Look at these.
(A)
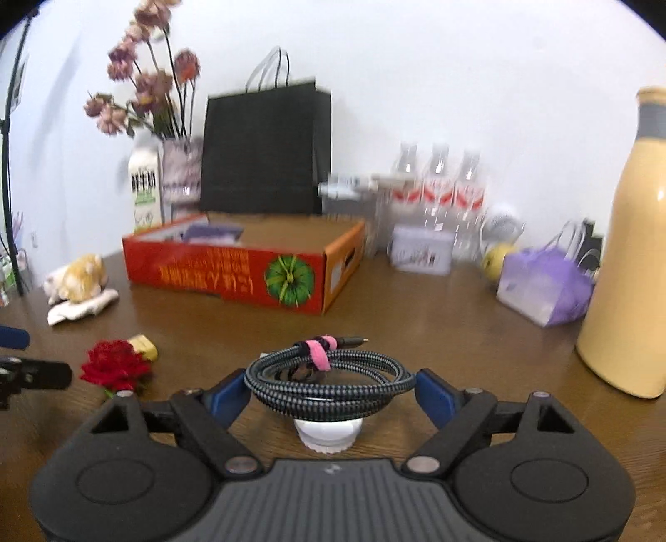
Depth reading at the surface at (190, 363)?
Around 24.4 cm.

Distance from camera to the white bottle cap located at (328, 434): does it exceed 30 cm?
No.

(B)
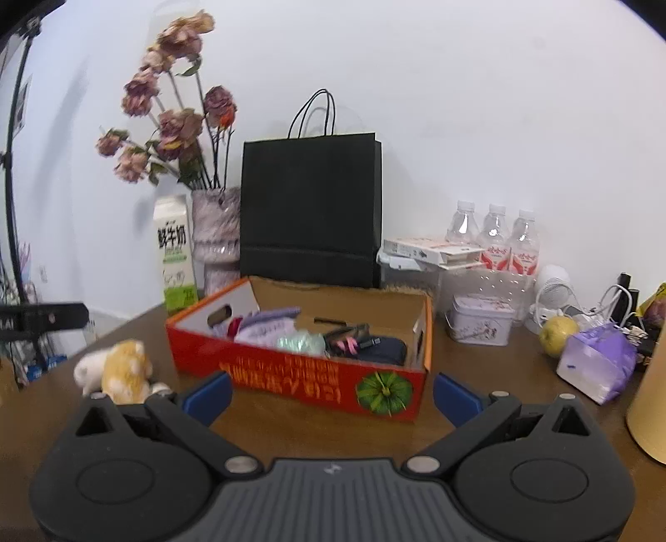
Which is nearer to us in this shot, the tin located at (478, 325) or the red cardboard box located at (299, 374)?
The red cardboard box.

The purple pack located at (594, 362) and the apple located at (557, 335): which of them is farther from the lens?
The apple.

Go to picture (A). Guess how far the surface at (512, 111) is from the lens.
Around 45.4 cm.

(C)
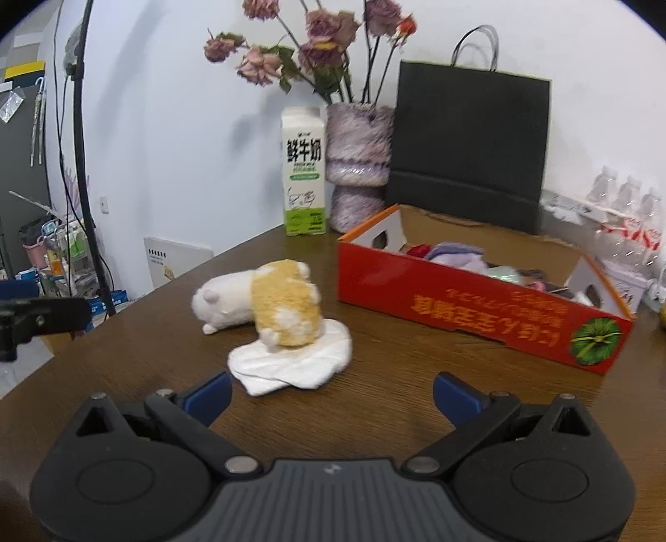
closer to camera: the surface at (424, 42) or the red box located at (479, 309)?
The red box located at (479, 309).

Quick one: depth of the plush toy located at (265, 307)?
Around 24.5 cm.

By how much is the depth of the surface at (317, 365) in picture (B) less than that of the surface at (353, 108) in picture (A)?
23.2 cm.

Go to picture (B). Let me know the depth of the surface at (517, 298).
Around 51.3 cm.

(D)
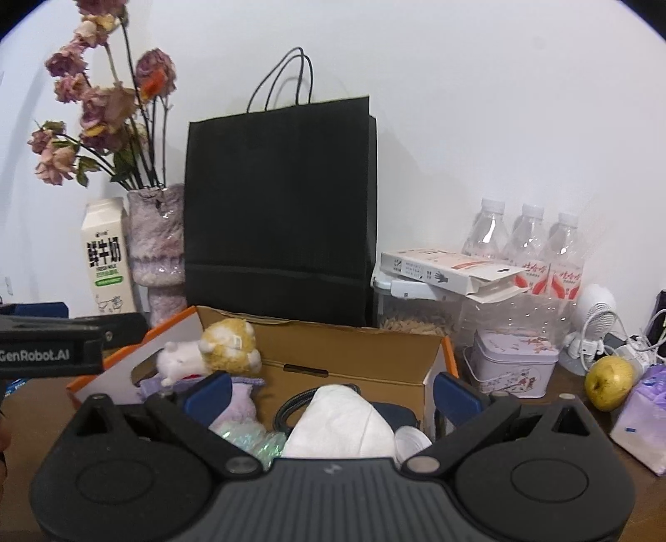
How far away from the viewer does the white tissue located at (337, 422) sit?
Around 21.5 cm.

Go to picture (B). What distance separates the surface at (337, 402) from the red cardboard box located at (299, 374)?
Around 5.0 cm.

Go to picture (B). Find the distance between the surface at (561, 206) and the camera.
Around 46.9 cm.

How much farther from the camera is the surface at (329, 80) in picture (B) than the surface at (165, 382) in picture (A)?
29.4 cm.

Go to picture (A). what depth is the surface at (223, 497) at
Around 4.5 cm.

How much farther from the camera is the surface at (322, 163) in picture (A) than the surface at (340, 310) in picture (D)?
18.5 cm.

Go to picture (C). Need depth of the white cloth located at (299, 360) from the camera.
Around 23.9 cm.

